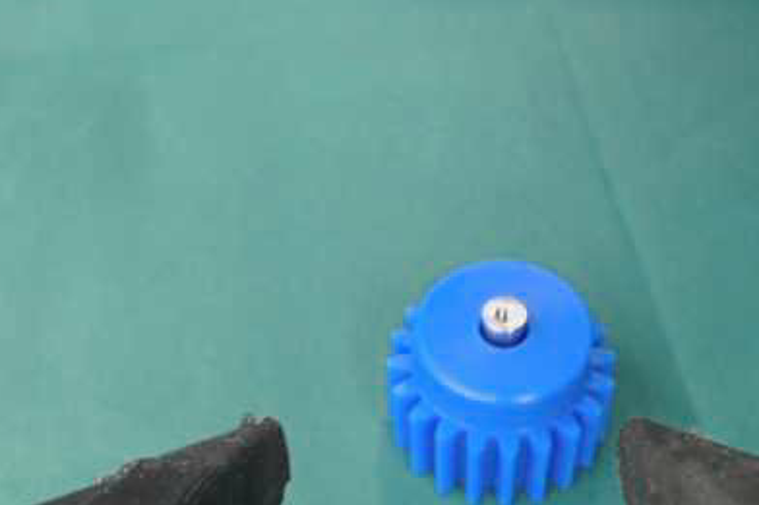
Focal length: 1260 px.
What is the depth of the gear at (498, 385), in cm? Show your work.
True size ≈ 6.2 cm
Endpoints: (388, 385), (612, 385)
Size in the image = 612 − 388 = 224 px
Depth = focal length × true size / size in the image = 1260 × 6.2 / 224 = 34.9 cm
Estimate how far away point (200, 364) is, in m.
0.385
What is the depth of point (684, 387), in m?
0.383
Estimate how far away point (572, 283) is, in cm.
40.5
